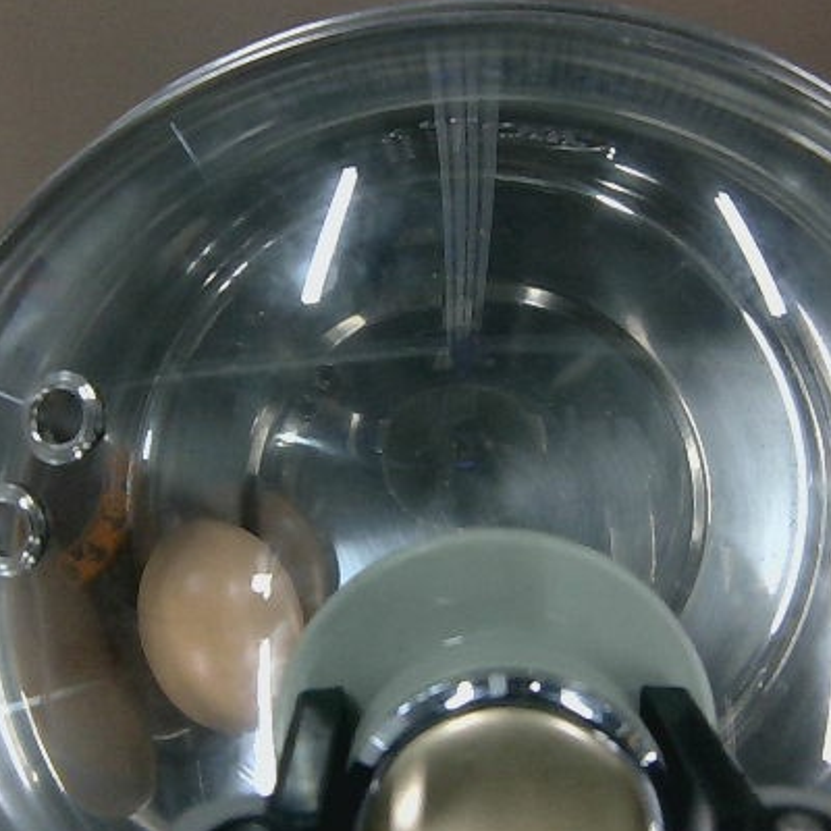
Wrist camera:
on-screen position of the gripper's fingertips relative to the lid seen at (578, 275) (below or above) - Below
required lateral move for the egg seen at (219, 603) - Left
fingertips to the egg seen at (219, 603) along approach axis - 3.4 in
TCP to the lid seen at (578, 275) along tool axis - 4.4 in
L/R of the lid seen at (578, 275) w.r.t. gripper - Right
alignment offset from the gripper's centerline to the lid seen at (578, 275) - Right by 1.2 in, up by 3.1 in
